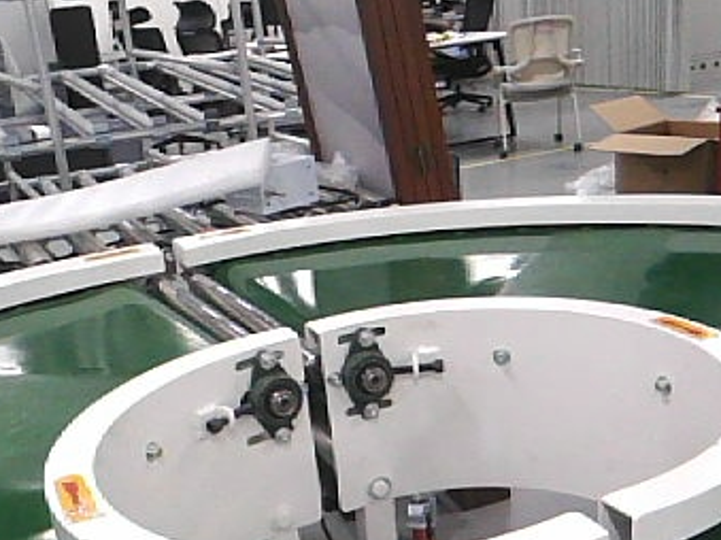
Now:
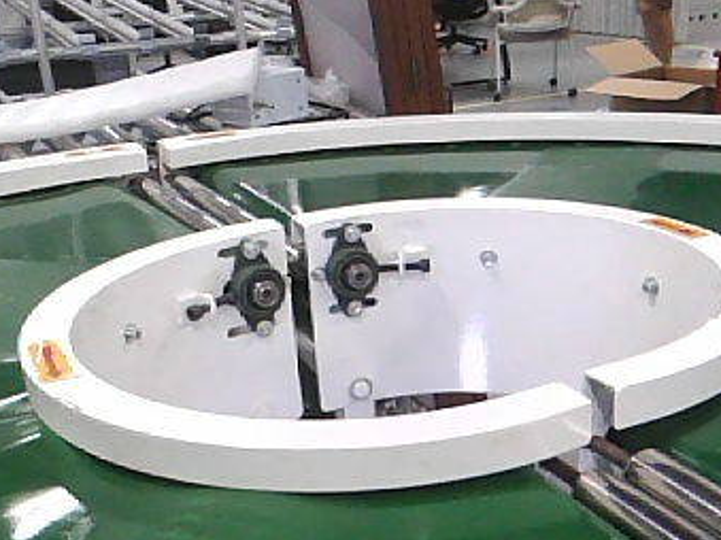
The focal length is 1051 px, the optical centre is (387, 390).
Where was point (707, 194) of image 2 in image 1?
[714, 278]
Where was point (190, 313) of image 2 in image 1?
[209, 427]
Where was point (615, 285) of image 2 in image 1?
[628, 384]
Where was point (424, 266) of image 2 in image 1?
[438, 367]
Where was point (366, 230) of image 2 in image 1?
[380, 334]
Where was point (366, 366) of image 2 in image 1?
[385, 466]
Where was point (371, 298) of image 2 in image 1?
[387, 400]
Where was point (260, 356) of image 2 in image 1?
[279, 462]
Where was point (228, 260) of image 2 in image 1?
[245, 371]
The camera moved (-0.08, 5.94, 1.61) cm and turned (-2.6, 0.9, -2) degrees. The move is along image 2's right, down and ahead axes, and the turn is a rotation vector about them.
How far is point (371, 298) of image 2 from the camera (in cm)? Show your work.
Match in image 1: (387, 400)
Lens distortion: small
With the camera's turn undone = (387, 400) rotated by (2.6, -0.9, 2) degrees = (371, 352)
Shift in y = 352 - 298 = 54 px
Pixels from centre = 352 - 390 = -38 px
Depth = (focal length · move down - pixels from centre · move ahead) / shift = (1051 · 5.94 - (-38) · 1.61) / 54 = (6242.94 - (-61.18)) / 54 = 6304.12 / 54 = 116.7 cm
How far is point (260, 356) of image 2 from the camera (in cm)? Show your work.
Match in image 1: (279, 462)
Lens distortion: small
With the camera's turn undone = (279, 462) rotated by (2.6, -0.9, 2) degrees = (261, 410)
Shift in y = 410 - 356 = 54 px
Pixels from centre = 410 - 390 = 20 px
Depth = (focal length · move down - pixels from centre · move ahead) / shift = (1051 · 5.94 - 20 · 1.61) / 54 = (6242.94 - 32.2) / 54 = 6210.74 / 54 = 115.0 cm
